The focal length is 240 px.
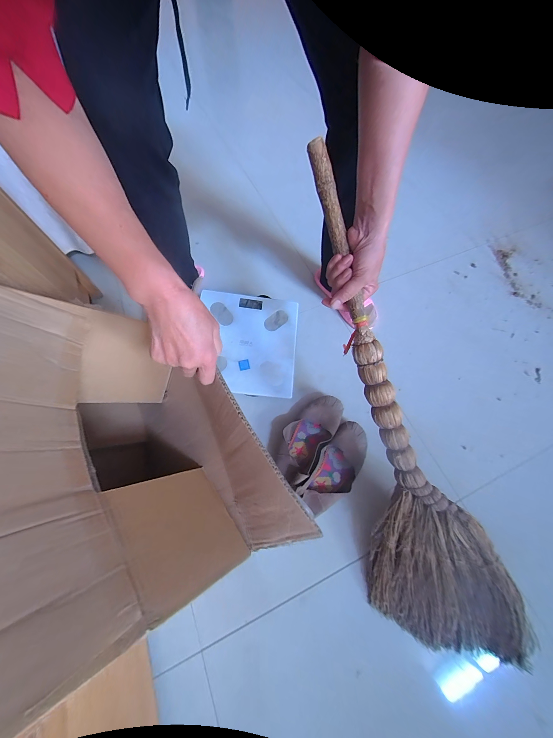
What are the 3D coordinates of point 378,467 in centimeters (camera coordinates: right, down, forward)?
(21.2, 20.4, 50.1)

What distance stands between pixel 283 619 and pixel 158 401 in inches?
19.67

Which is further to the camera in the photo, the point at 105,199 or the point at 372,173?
the point at 372,173

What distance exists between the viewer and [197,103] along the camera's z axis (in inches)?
35.62

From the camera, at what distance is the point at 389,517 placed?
1.420 feet

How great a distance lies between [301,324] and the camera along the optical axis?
0.73m

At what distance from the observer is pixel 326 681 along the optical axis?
0.41m

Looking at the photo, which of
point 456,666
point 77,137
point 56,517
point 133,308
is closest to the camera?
point 77,137

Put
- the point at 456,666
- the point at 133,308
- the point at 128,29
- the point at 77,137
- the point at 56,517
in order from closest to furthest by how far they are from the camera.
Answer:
the point at 77,137, the point at 56,517, the point at 128,29, the point at 456,666, the point at 133,308

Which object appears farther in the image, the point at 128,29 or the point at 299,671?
the point at 299,671

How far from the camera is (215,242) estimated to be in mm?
851

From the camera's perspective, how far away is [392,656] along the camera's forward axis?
415 millimetres

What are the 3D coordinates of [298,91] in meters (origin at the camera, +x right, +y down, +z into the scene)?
(0.081, -1.022, 0.893)

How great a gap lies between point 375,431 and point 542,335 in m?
0.60

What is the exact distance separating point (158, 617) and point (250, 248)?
919 millimetres

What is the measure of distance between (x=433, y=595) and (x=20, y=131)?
30.80 inches

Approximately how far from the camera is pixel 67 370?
362 millimetres

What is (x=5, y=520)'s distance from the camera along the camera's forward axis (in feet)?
0.77

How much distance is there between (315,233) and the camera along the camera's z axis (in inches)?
33.57

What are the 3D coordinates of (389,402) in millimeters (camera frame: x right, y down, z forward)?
(190, 56, 407)

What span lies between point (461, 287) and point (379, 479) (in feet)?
2.20

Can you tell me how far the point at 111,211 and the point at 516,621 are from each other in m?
0.80

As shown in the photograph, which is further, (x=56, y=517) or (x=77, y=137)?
(x=56, y=517)
